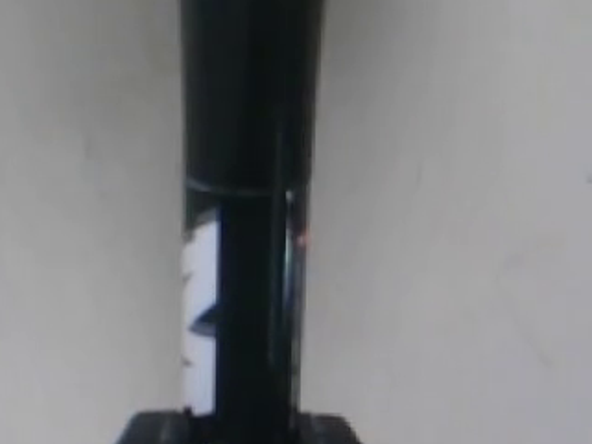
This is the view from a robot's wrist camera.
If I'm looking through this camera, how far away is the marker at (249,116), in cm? ~9.2 cm
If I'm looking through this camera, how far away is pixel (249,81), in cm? ~9.1 cm
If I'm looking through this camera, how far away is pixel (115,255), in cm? ~14.6 cm
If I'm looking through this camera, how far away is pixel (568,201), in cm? ~14.8 cm
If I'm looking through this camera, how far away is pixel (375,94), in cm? ~14.0 cm
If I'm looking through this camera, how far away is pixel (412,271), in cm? ~15.1 cm
